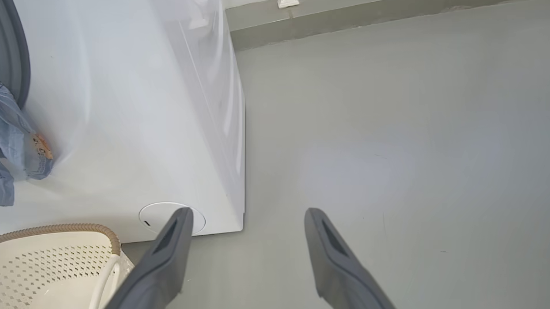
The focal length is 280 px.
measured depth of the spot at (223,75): 47.0 centimeters
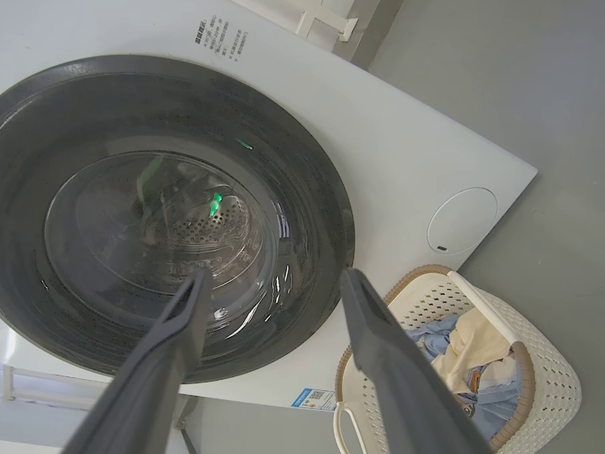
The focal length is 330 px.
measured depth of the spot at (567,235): 42.6 centimeters
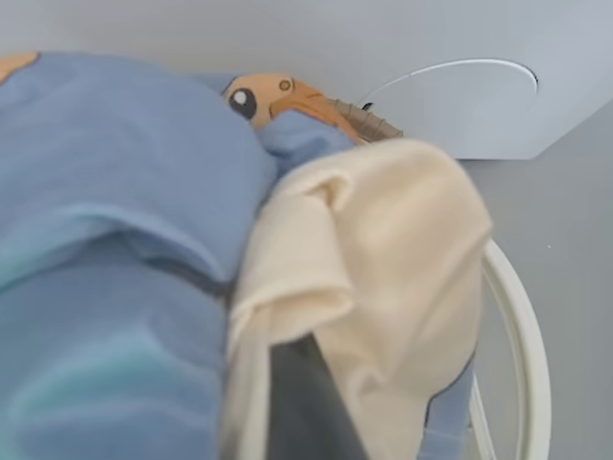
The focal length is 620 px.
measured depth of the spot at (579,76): 32.3 centimeters
